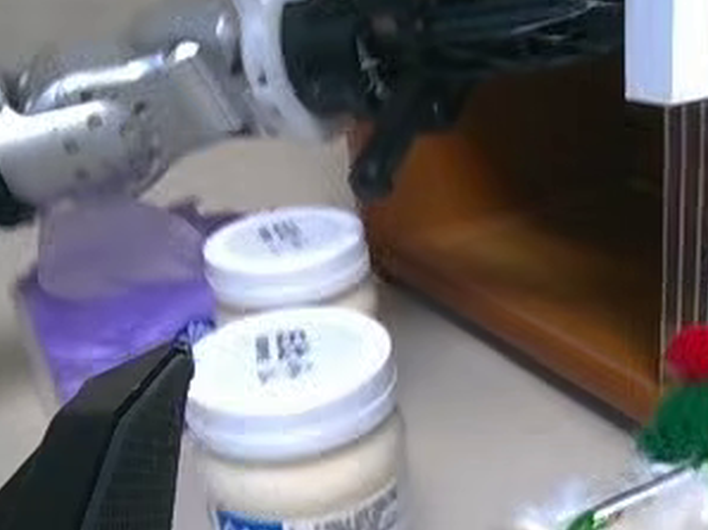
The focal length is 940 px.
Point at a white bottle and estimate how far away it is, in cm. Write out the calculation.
Pixel: (293, 421)
Opposite edges: (212, 513), (403, 487)
Apparent size = sqrt((403 - 212)^2 + (513 - 487)^2) = 193 px
Physical size: about 4.9 cm
Depth = focal length * physical size / apparent size = 940 * 4.9 / 193 = 23.9 cm
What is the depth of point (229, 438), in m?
0.227
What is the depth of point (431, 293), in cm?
45.6
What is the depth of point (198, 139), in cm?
34.8
